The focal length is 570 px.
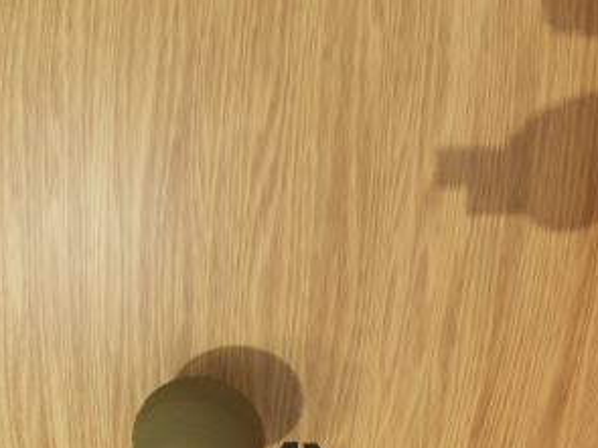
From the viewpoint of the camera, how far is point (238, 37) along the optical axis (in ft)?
0.869

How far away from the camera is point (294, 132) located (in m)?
0.273

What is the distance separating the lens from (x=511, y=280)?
0.286m

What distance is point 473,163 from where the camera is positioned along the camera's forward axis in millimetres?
275

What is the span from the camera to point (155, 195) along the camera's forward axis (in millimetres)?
280

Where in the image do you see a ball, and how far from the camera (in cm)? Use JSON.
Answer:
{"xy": [197, 440], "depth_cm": 23.8}

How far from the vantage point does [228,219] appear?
28.2 centimetres

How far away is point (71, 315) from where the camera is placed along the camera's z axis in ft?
0.961

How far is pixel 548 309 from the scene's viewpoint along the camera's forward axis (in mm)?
289
